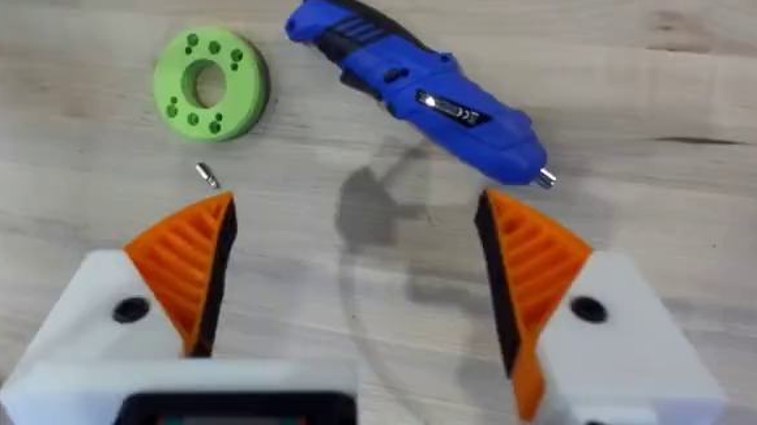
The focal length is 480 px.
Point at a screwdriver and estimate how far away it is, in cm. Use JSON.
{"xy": [420, 86], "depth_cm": 31.2}
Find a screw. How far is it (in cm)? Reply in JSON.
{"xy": [208, 176], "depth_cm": 39.1}
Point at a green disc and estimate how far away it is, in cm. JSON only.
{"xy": [213, 80], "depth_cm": 38.5}
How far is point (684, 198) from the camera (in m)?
0.33
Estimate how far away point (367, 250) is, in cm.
37.2
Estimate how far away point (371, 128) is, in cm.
36.5
